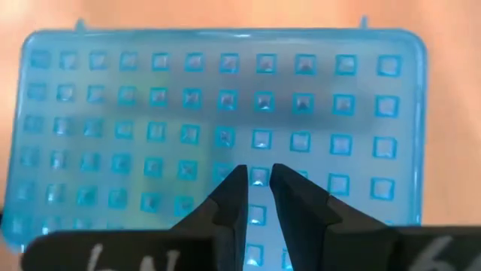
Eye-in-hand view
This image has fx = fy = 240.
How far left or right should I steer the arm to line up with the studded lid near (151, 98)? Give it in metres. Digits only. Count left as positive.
0.058
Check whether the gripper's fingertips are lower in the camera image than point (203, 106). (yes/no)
Yes
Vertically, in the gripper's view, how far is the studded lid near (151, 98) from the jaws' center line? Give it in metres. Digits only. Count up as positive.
0.027
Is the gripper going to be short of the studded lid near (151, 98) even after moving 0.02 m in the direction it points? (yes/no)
Yes
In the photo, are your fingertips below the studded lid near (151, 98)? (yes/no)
Yes
